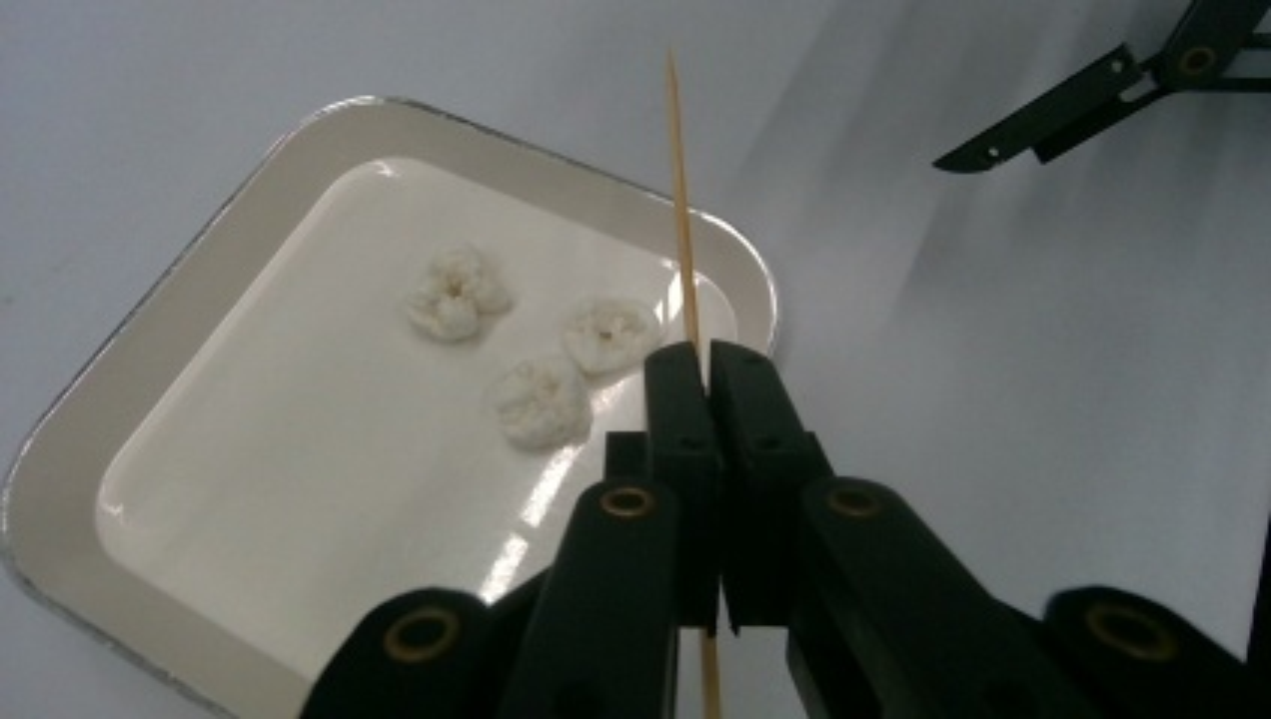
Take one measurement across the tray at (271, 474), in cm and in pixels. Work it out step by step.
Real span ≈ 15.2 cm
Edges: (148, 666), (573, 161)
Span in pixels = √((573 - 148)² + (666 - 161)²) = 660 px
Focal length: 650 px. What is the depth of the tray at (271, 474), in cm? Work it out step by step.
Depth = focal length · real span / span in pixels = 650 · 15.2 / 660 = 15.0 cm
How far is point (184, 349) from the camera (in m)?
0.175
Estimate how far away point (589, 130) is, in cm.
20.7
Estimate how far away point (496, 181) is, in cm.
19.3
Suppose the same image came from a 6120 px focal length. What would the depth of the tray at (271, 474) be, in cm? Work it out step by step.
Depth = focal length · real span / span in pixels = 6120 · 15.2 / 660 = 140.9 cm
